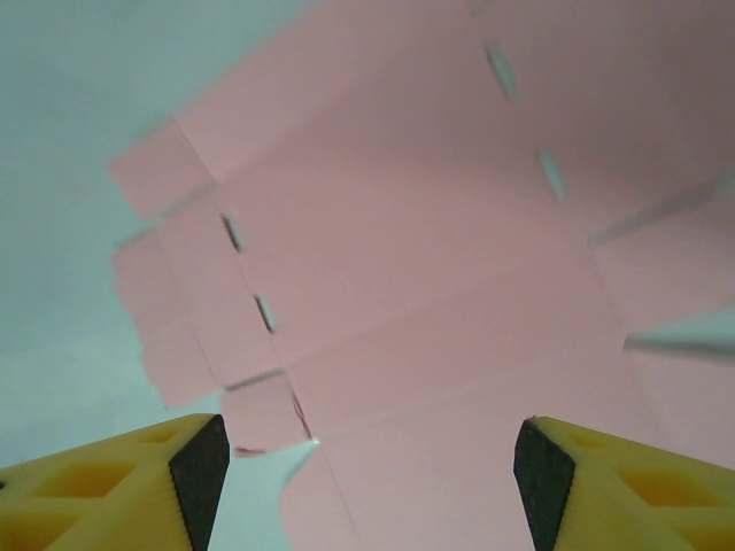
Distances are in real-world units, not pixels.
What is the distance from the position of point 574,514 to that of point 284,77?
20.9 centimetres

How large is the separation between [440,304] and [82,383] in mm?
244

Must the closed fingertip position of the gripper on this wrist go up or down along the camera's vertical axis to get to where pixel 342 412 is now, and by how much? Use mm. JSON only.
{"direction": "down", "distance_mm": 32}

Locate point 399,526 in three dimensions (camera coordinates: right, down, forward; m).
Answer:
(0.016, 0.116, 0.207)

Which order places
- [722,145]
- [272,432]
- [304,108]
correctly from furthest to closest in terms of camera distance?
[272,432]
[304,108]
[722,145]

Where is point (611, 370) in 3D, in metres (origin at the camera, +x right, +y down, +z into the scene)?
(0.092, 0.035, 0.167)

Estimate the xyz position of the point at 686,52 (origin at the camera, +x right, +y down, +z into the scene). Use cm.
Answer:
(10.9, -7.6, 15.2)

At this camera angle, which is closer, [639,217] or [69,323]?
[639,217]

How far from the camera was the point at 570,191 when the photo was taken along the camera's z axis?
16.9 centimetres

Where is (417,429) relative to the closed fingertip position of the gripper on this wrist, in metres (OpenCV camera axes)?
(0.022, 0.035, 0.106)

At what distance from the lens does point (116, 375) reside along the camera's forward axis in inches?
10.90

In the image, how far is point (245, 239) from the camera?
230mm

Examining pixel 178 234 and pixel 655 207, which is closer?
pixel 655 207

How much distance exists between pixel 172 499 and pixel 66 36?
31.3 cm

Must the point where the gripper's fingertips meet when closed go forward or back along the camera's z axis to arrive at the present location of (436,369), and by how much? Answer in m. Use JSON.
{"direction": "forward", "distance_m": 0.101}

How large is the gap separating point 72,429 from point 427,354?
0.254m

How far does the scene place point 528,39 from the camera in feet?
0.561

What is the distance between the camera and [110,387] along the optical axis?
11.01 inches

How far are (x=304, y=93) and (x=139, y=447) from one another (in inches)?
7.00

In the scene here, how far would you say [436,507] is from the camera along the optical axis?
0.199 m

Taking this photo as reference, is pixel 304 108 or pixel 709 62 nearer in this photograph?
pixel 709 62

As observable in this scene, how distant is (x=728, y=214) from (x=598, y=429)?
88mm

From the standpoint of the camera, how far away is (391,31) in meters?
0.192

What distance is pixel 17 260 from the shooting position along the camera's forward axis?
30.9 centimetres

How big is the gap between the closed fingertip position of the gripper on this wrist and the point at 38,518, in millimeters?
57

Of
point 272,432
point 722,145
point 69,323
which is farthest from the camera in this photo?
point 69,323

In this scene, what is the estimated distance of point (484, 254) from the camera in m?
0.183
